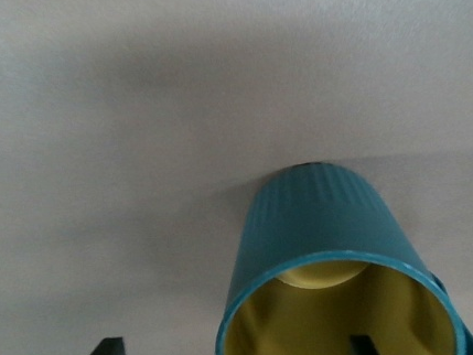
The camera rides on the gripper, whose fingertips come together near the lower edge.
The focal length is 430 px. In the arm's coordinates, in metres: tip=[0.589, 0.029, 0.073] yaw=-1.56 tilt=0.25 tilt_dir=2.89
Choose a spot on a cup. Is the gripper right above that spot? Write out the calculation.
Cup: pixel (238, 351)
Where the gripper would land: (237, 347)
Gap right in the picture ≈ 0.001 m
Gap up in the picture ≈ -0.004 m
Picture right, in the arm's axes = (cos(yaw), sin(yaw)) = (cos(-1.56), sin(-1.56)) = (0.011, -1.000)
Picture up, in the arm's axes = (-sin(yaw), cos(yaw)) = (1.000, 0.011)
Move = gap right · picture right + gap up · picture up = 0.001 · (0.011, -1.000) + (-0.004) · (1.000, 0.011) = (-0.004, -0.001) m
Target = tip + move = (0.589, 0.029) + (-0.004, -0.001) = (0.585, 0.028) m
Length of the move = √((-0.004)² + (-0.001)²) = 0.004 m
Lined up (within 0.02 m)? 0.004 < 0.02, so yes
